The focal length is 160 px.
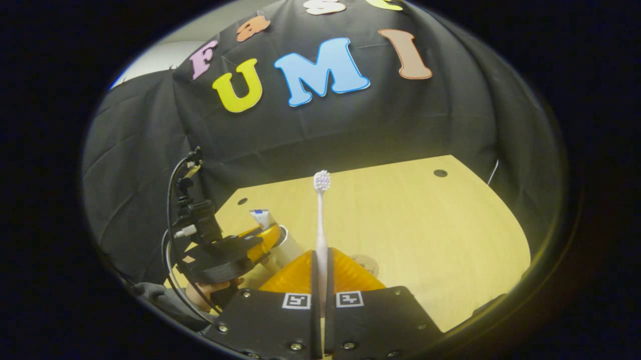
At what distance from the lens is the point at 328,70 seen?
0.49 meters

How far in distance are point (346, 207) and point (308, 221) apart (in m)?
0.12

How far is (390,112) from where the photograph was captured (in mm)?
524

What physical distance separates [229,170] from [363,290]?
1.06m

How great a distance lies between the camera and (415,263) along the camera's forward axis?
0.24 m

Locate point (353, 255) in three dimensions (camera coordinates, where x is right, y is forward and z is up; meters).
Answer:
(0.069, 0.305, -0.171)

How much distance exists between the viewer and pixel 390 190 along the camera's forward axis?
481mm

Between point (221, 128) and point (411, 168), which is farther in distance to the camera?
point (221, 128)

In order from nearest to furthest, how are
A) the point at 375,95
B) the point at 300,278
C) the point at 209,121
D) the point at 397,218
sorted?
the point at 300,278, the point at 397,218, the point at 375,95, the point at 209,121

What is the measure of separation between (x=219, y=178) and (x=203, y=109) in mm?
567

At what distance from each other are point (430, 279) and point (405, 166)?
506 millimetres

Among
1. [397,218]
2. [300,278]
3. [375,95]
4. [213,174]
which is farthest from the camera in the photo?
[213,174]

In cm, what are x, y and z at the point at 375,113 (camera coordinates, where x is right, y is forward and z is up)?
(21.2, 54.3, 31.3)

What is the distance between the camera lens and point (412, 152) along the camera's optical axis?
0.59m

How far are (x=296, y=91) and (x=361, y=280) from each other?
2.458ft

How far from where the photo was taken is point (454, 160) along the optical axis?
0.49 meters

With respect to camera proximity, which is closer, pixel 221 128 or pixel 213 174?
pixel 221 128

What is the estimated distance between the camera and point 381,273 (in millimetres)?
247

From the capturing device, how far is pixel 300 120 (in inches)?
26.14

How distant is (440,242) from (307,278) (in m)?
0.32

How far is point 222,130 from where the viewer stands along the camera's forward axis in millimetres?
780

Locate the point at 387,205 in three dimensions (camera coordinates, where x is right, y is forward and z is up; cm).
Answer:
(18.7, 42.2, -6.9)

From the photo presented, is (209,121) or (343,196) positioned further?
(209,121)
